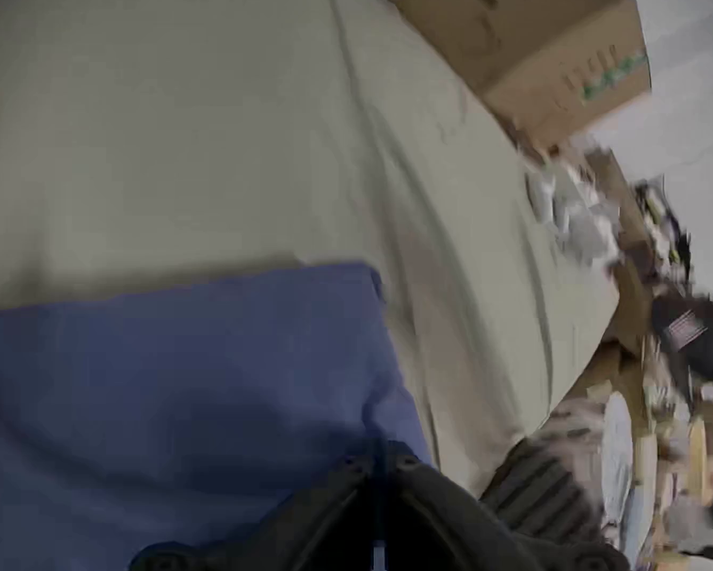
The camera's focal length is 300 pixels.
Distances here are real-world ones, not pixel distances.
Measured point to point, the spot at pixel [599, 180] and the spot at pixel [155, 192] are 67.0 in apart.
Measured point to point, the spot at pixel [569, 152] and the spot at pixel [380, 118] are 44.2 in apart.
Measured point to point, the spot at pixel [550, 254] and the spot at pixel [259, 125] are 17.3 in apart.
Out of the spot at pixel [569, 152] and the spot at pixel [380, 118], the one further from the camera is the spot at pixel [569, 152].
In camera coordinates, the spot at pixel [259, 125] has a depth of 7.2 in.
